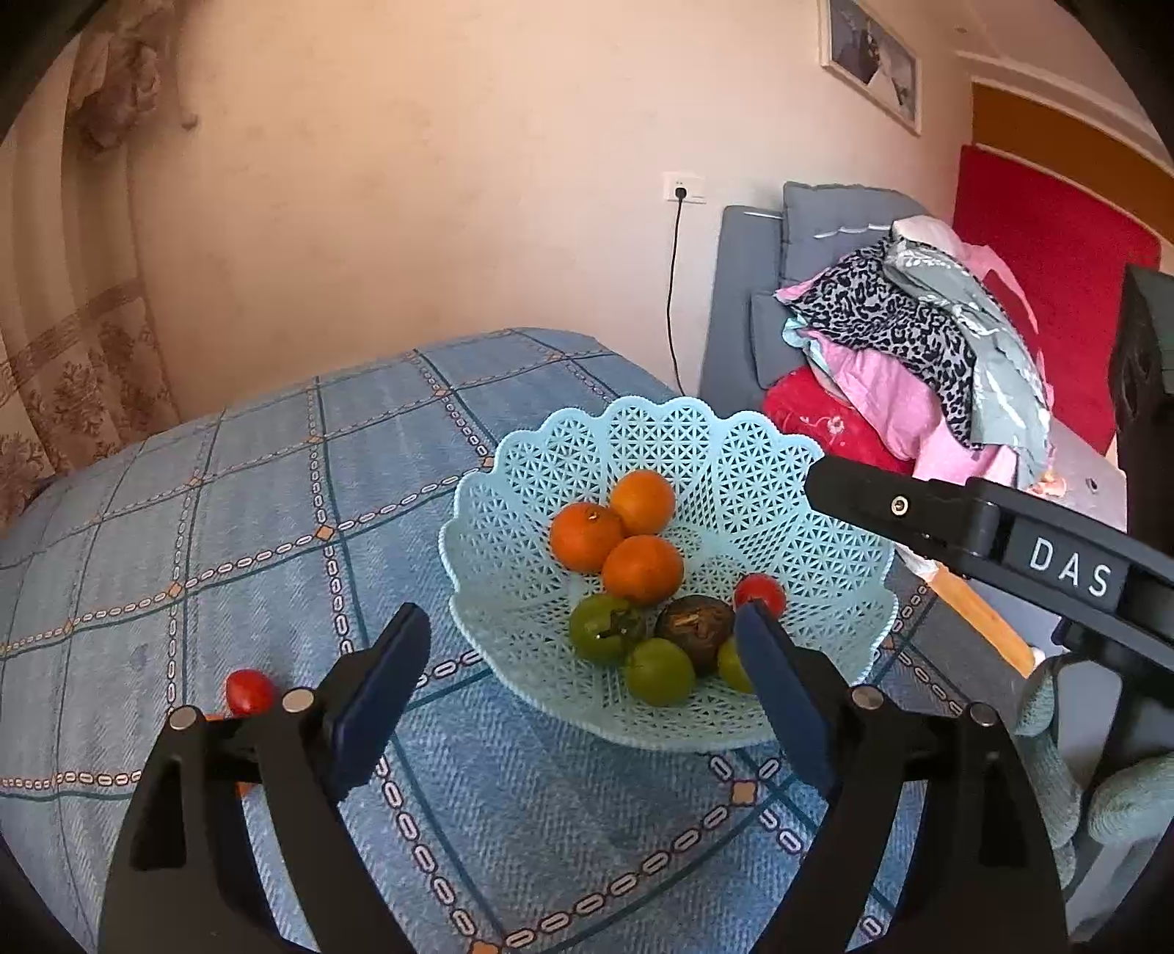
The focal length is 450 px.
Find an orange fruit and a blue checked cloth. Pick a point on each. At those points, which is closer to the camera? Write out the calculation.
Orange fruit: at (646, 568), depth ≈ 20.2 cm
Blue checked cloth: at (263, 534), depth ≈ 25.4 cm
Depths: 20.2 < 25.4
Answer: orange fruit
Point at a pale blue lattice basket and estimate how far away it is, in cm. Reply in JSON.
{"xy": [735, 475], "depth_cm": 27.0}
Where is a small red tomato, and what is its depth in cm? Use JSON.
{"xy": [752, 584], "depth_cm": 20.8}
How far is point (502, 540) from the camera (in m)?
0.230
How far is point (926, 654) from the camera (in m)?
0.191
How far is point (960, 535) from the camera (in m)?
0.069
